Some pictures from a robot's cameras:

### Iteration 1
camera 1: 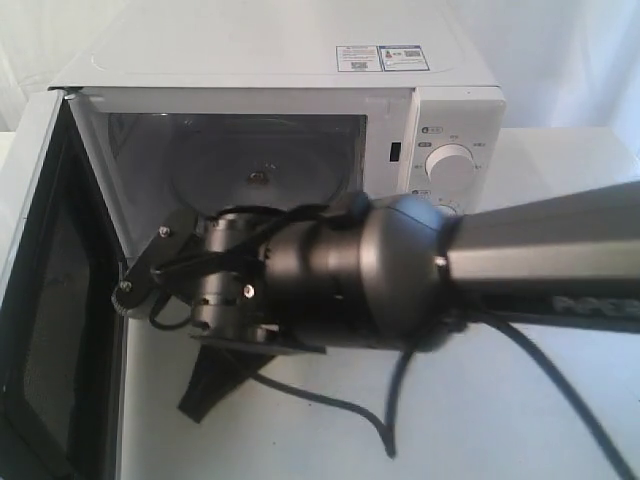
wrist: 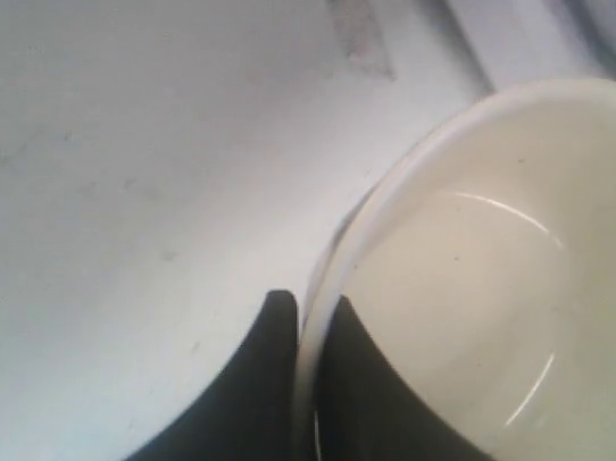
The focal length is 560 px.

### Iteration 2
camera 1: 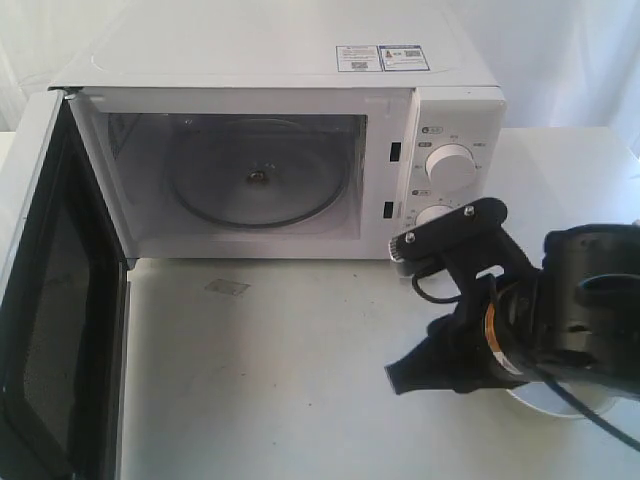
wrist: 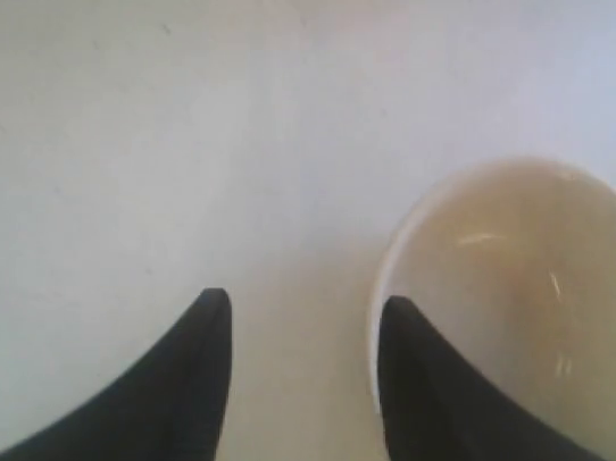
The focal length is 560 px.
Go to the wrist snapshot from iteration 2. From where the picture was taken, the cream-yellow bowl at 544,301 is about 9.3 in away.
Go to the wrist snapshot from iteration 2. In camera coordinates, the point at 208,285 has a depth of 9.0 in.
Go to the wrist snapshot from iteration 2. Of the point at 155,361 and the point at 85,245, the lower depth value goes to the point at 155,361.
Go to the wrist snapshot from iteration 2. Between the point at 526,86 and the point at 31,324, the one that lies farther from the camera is the point at 526,86.
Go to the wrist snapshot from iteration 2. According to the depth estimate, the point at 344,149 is 9.8 in from the camera.
